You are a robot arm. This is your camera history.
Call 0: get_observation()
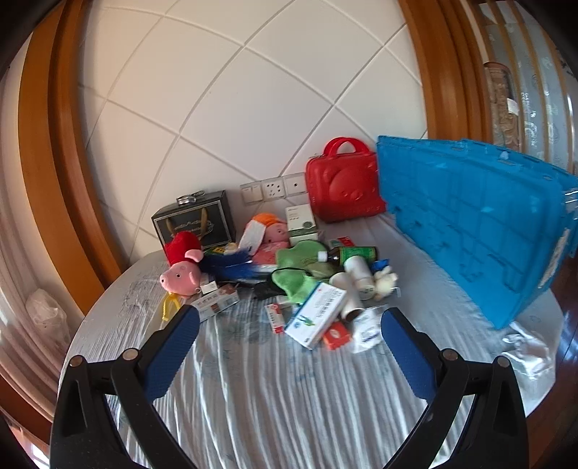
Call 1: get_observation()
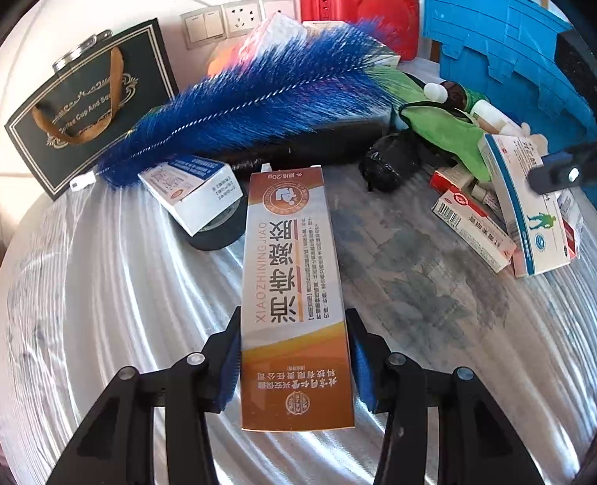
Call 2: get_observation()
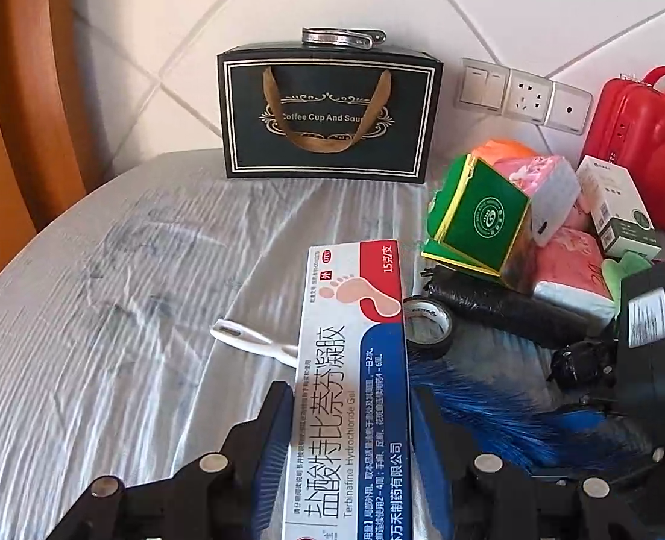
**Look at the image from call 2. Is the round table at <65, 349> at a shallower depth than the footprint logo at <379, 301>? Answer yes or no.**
No

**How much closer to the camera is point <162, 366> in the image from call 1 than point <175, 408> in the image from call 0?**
5.8 in

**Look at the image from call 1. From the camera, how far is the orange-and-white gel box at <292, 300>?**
3.7 in

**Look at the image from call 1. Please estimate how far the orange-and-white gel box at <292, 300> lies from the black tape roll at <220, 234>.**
2.8 in

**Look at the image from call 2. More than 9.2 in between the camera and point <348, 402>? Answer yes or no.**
No

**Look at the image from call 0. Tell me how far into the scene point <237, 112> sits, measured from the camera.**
25.9 in

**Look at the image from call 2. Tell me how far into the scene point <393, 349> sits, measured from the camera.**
4.7 in

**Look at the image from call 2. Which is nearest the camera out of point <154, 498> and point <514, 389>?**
Point <154, 498>

